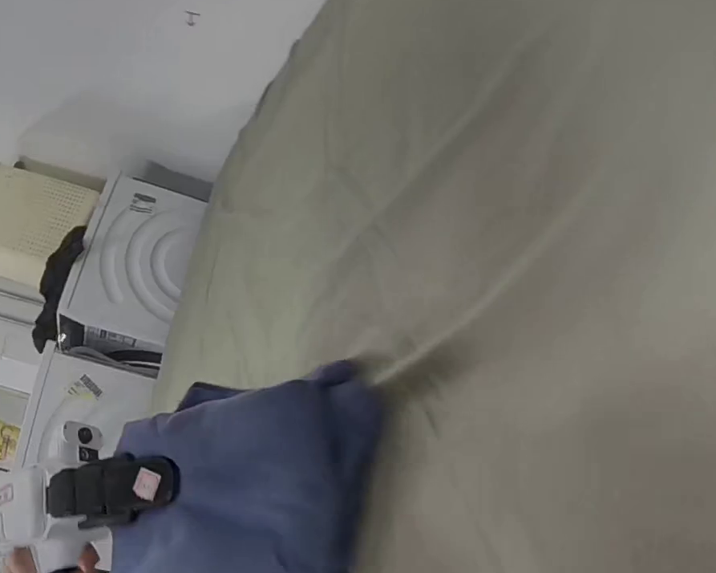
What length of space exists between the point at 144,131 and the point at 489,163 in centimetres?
148.0

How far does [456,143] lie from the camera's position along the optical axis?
240 mm

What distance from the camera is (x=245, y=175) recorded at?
0.86m

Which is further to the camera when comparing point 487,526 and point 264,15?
point 264,15

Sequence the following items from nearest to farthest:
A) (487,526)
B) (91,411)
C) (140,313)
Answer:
1. (487,526)
2. (91,411)
3. (140,313)

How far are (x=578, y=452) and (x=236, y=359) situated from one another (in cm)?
40.4

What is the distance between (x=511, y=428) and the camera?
0.478 ft

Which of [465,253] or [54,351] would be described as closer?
[465,253]

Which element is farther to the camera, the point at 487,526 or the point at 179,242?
the point at 179,242

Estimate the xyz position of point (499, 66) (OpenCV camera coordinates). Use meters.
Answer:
(0.078, -0.120, 0.228)

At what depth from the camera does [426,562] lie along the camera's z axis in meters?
0.15

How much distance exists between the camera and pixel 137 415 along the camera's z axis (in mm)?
1090

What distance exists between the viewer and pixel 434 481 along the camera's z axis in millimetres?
165

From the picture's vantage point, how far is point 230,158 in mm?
1281

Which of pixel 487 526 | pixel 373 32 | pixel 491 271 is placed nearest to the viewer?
pixel 487 526

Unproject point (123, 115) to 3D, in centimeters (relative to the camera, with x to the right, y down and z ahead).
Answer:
(-72.4, -60.5, 132.8)

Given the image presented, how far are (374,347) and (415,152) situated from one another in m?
0.12

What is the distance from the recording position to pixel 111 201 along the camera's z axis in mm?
1330

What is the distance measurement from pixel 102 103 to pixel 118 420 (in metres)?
1.01

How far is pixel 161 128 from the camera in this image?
138.3 cm

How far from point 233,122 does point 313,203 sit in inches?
43.30

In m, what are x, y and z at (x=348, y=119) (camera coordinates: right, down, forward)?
(-0.004, -0.155, 0.413)

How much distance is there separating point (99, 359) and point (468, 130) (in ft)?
3.92
